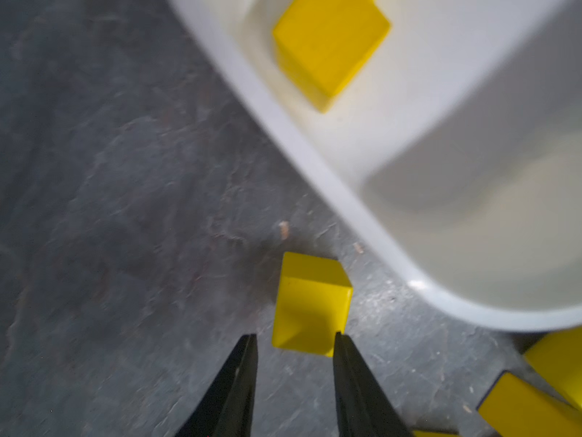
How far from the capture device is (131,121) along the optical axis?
0.377ft

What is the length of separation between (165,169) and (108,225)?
0.040 m

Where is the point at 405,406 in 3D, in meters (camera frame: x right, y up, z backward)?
(0.065, -0.100, -0.141)

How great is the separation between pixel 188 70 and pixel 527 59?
15.3 cm

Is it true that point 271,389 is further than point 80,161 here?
Yes

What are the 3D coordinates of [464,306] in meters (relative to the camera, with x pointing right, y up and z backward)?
(0.043, -0.021, -0.061)

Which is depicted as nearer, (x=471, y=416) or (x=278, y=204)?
(x=278, y=204)

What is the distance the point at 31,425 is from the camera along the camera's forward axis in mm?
144

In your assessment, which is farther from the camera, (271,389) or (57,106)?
(271,389)

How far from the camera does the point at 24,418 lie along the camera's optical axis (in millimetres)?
143

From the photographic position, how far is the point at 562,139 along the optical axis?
0.345ft

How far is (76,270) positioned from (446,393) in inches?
8.29

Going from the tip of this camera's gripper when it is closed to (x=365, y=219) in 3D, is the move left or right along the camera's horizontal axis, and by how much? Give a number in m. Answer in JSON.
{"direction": "right", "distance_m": 0.017}

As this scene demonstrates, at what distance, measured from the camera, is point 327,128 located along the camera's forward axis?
113 millimetres

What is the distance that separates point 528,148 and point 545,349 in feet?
0.318

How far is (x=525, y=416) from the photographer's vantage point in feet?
0.427

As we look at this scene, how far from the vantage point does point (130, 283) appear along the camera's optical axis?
129mm

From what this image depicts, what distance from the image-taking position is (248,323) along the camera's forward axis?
13.2cm

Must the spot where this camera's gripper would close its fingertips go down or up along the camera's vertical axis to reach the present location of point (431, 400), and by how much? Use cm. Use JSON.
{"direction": "down", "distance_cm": 4.9}

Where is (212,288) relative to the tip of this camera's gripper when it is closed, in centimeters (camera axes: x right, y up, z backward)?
(-4.2, 1.4, -3.3)

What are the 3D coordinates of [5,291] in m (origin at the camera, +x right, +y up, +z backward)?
(-0.149, -0.036, -0.130)

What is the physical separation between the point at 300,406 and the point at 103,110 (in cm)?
17.7

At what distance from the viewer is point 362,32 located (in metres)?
0.079

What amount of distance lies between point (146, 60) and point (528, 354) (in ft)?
0.779

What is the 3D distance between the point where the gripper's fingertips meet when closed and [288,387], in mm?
58
